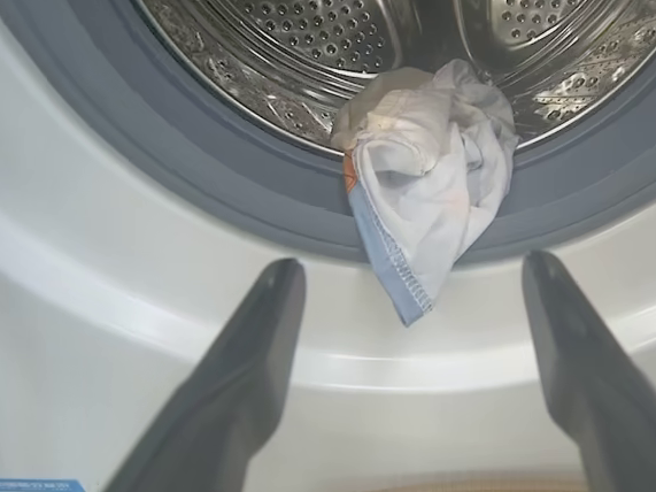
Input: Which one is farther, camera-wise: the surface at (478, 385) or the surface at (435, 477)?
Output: The surface at (435, 477)
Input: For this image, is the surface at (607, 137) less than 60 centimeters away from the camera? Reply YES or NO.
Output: YES
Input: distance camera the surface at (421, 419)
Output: 33.8 centimeters
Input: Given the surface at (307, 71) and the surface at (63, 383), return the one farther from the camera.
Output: The surface at (307, 71)
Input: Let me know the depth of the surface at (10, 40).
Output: 23.2 centimeters
